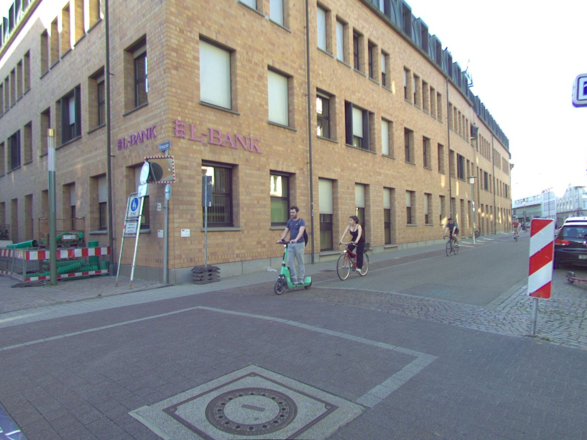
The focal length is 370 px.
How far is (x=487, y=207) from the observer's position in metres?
44.2

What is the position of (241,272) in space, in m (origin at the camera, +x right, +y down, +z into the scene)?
(-1.69, 1.68, 11.93)

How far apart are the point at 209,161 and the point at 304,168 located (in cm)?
471

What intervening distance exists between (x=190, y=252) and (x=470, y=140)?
33.4m

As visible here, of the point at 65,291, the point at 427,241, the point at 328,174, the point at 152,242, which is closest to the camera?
the point at 65,291

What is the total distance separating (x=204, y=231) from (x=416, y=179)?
1689cm

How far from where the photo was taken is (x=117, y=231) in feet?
32.6

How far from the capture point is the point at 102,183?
531 inches

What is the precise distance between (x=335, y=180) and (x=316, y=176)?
1.48 m

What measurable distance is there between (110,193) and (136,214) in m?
2.93

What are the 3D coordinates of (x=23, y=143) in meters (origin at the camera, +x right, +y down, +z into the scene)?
(-15.01, -4.11, 19.54)

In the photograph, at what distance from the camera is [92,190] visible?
13.7 metres

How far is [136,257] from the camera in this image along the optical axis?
1120 centimetres

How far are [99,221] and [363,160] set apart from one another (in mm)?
12269

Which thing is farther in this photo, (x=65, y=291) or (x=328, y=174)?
(x=328, y=174)

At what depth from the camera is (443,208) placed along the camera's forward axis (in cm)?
2837

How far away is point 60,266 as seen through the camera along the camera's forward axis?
11120 mm

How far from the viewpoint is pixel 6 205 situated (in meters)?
22.0

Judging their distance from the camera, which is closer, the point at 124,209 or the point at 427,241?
the point at 124,209

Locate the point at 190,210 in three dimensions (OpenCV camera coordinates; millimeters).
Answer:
(-2978, -274, 10471)

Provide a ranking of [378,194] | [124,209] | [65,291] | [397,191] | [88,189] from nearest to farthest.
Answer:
[65,291]
[124,209]
[88,189]
[378,194]
[397,191]

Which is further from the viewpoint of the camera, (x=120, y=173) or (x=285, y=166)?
(x=285, y=166)

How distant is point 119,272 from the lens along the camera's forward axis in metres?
9.85
